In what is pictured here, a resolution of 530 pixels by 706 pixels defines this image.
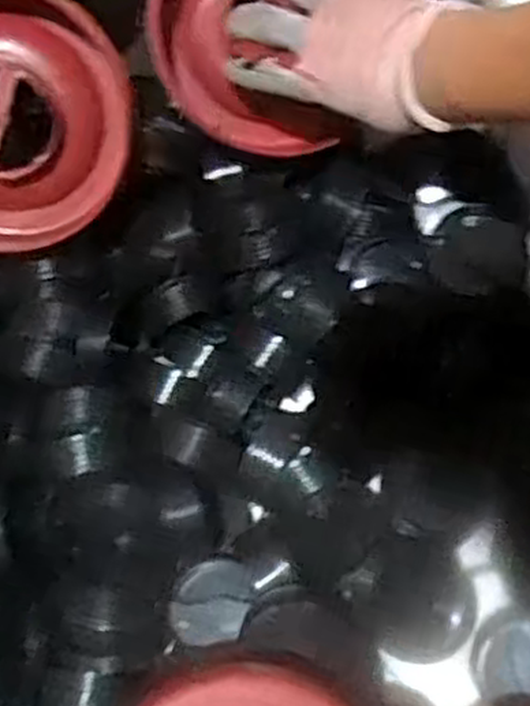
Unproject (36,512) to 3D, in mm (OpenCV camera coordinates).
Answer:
(-135, 96, 525)

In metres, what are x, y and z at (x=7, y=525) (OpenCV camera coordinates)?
(-0.150, 0.102, 0.519)

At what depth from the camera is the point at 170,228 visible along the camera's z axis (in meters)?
0.623

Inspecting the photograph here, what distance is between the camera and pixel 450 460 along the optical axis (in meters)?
0.563

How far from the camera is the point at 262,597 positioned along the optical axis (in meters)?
0.520

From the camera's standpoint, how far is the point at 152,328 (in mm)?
594

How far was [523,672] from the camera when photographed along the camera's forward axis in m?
0.519

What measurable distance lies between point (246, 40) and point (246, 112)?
69 millimetres

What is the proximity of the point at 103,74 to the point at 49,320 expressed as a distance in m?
0.161

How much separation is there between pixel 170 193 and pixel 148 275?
0.059m

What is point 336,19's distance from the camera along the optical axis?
21.05 inches

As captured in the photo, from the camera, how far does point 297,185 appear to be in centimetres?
65.0

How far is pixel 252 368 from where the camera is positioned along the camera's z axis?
1.911ft

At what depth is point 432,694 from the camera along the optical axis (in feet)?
1.732

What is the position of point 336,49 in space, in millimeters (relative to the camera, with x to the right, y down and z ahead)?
(43, -176, 534)
